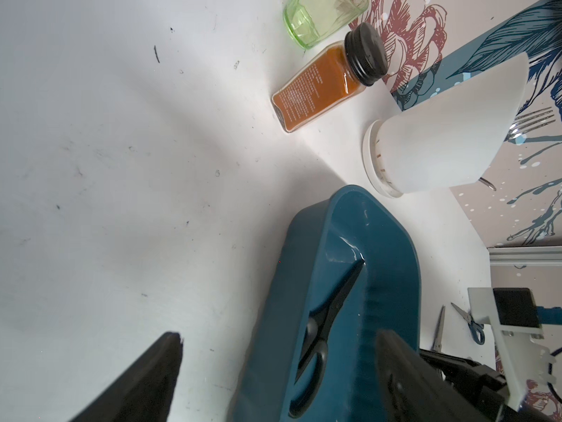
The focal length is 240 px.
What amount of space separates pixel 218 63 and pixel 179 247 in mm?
162

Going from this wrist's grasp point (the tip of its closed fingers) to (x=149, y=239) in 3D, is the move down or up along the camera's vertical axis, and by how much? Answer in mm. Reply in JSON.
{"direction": "up", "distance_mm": 31}

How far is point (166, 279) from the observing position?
0.548 ft

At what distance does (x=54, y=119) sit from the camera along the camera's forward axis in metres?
0.141

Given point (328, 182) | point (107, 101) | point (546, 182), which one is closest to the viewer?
point (107, 101)

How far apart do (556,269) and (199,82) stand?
102.6 centimetres

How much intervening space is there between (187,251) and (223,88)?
5.65 inches

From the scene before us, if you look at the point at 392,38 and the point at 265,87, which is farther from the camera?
the point at 392,38

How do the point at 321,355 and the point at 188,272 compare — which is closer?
the point at 188,272

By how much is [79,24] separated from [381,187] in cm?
35.8

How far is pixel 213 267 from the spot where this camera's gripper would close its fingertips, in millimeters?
107

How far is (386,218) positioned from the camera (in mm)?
249

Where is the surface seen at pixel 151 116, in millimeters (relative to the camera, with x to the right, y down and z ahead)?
(-98, -67, 176)

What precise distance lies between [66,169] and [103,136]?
0.029 m

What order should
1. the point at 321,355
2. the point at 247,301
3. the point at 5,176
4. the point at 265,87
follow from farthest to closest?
the point at 265,87 → the point at 321,355 → the point at 247,301 → the point at 5,176

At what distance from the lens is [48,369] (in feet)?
0.412

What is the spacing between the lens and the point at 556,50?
386mm

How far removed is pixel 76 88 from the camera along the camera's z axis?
15.0cm

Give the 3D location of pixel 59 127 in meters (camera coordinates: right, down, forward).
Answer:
(-0.135, -0.048, 0.142)

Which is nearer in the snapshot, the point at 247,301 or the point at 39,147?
the point at 39,147

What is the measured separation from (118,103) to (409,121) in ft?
1.055

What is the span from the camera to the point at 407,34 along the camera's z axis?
1.393 feet

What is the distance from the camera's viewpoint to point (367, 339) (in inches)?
10.49

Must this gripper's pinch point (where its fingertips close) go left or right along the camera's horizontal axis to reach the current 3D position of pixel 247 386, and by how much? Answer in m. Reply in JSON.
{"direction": "left", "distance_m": 0.025}

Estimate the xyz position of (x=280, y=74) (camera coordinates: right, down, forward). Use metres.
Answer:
(0.000, -0.149, 0.272)

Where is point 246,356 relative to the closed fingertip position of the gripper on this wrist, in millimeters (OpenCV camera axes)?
(-28, 63, 99)

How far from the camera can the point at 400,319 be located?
25.4 cm
